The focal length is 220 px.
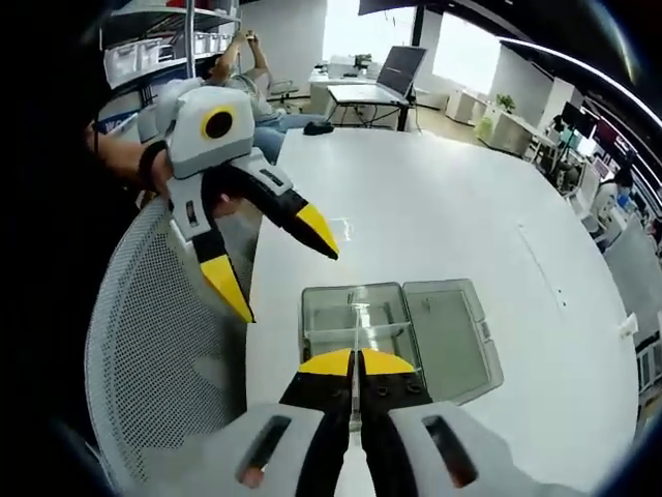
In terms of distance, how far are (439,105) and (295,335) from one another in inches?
206.29

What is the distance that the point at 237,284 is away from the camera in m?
0.12

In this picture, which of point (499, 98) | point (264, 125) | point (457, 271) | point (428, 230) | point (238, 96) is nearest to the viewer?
point (238, 96)

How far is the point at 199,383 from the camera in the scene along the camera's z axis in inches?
7.00

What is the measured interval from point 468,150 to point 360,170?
528 mm

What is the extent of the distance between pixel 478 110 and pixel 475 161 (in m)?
4.13

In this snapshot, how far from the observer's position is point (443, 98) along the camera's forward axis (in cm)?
359.5

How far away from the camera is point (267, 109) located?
120.8 centimetres

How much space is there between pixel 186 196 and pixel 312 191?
1.056 feet

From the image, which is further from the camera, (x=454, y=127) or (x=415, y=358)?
(x=454, y=127)

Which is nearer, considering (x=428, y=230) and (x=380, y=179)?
(x=428, y=230)

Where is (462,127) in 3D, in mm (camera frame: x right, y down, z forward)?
(2272, -2437, 3393)

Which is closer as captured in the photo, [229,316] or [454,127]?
[229,316]

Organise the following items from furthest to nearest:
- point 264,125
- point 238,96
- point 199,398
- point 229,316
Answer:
point 264,125 > point 229,316 > point 199,398 > point 238,96

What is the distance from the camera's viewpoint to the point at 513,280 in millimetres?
329

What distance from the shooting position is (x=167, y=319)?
0.17m

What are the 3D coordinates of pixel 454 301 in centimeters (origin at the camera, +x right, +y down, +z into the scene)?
(14.6, 7.1, 26.9)

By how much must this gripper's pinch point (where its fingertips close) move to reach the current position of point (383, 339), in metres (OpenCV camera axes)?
(0.033, 0.056, 0.129)

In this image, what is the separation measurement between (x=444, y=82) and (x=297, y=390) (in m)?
5.30

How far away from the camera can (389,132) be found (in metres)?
0.70

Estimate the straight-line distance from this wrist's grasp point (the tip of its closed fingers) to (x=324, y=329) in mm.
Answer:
147

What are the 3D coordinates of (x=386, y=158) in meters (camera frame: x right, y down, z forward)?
(0.103, -0.250, 0.552)

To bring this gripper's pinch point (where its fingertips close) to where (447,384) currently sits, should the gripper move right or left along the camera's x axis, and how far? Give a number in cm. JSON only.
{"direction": "right", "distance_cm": 10.1}

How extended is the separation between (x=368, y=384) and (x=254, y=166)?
18.4 cm

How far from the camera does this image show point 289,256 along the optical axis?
12.91 inches

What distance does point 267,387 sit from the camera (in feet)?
0.67

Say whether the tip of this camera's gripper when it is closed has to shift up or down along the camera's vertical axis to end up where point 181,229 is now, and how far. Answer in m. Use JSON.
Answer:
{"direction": "up", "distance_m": 0.070}
